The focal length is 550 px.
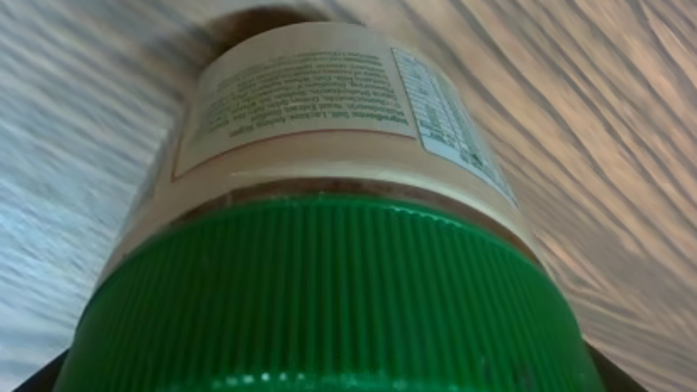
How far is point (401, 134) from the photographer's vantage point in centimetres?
7.8

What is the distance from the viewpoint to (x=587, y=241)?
0.190 metres

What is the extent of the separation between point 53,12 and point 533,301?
0.108 m

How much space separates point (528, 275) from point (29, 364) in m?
0.141

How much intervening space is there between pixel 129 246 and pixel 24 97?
69 mm

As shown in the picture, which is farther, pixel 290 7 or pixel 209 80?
pixel 290 7

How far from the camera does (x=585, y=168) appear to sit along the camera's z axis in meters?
0.175

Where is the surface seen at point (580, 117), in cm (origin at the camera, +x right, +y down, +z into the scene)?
(6.8, -2.3, 16.5)

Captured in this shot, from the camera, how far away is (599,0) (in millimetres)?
148

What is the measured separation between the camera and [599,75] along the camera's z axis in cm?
16.0

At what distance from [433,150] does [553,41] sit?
91 mm

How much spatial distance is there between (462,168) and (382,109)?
0.015 metres

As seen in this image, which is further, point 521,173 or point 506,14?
point 521,173

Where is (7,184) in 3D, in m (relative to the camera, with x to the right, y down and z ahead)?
(-0.080, -0.003, 0.125)

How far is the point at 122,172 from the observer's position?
0.432ft

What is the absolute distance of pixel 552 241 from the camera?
18.5 cm

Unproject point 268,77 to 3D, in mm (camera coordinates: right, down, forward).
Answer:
(-13, -20, 91)

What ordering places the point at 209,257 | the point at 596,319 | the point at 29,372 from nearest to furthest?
the point at 209,257
the point at 29,372
the point at 596,319

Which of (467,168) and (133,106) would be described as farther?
(133,106)

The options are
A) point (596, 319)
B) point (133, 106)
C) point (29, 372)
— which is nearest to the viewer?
point (133, 106)

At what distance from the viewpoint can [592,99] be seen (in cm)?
16.3

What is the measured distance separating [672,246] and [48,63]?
0.208m

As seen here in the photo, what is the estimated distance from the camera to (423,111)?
0.287ft
